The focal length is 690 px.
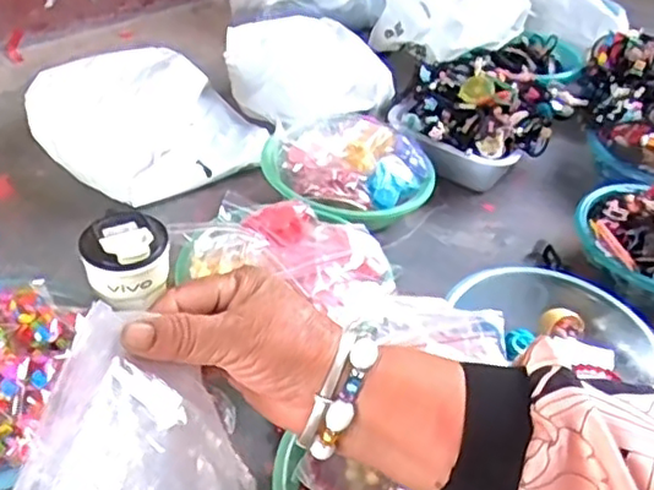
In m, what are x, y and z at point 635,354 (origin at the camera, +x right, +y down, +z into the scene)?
(0.365, 0.130, 0.820)

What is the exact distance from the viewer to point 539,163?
3.788 feet

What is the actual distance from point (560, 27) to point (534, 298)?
0.80m

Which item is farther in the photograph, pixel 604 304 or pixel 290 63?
pixel 290 63

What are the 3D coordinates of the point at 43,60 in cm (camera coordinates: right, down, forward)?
(-55.1, -35.8, 134.4)

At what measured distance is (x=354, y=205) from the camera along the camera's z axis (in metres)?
0.91

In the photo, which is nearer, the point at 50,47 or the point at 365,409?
the point at 365,409

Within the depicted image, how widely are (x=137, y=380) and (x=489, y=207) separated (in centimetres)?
83.1

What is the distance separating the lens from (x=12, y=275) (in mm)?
843

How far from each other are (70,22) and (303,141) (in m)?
0.69

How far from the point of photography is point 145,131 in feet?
3.48

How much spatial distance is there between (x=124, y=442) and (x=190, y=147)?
78.5 cm

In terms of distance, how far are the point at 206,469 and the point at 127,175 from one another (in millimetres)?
509

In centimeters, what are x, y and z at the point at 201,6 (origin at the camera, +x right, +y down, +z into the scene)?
(-29.2, -55.4, 161.0)

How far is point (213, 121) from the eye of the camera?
111.8 centimetres

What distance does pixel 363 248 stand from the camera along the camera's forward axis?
0.77m

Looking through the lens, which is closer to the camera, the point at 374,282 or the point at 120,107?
the point at 374,282

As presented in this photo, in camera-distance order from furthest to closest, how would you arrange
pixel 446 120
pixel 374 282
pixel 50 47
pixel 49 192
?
pixel 50 47, pixel 446 120, pixel 49 192, pixel 374 282

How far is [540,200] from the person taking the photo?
3.654 feet

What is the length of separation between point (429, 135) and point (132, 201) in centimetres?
44.5

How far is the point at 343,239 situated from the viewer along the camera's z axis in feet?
2.53

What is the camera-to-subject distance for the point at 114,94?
110.3 centimetres

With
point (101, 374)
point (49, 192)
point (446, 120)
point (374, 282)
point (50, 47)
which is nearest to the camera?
point (101, 374)
